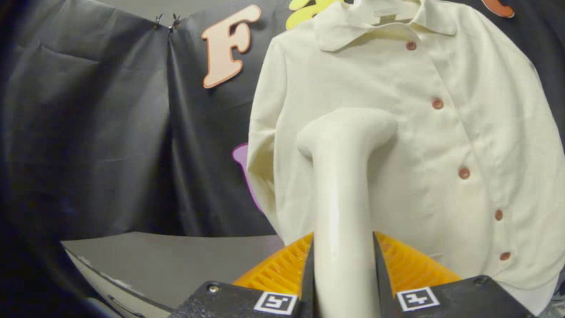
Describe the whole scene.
A cream button-up shirt hangs in front of a dark backdrop decorated with colorful letter shapes, including an orange F. In the foreground, a gripper with orange fingers and black-and-white markers holds a smooth white T-shaped object.
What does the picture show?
A gripper with orange fingers holds a white T-shaped object in front of a hanging cream shirt with brown buttons.
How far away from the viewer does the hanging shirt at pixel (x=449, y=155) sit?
21.5 centimetres
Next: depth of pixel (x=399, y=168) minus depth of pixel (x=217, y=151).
-50.9 centimetres
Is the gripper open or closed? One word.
Closed
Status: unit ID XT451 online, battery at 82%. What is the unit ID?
XT451
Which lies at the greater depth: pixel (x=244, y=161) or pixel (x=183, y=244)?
pixel (x=244, y=161)
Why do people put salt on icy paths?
Salt lowers the freezing point of water, which helps the ice melt.
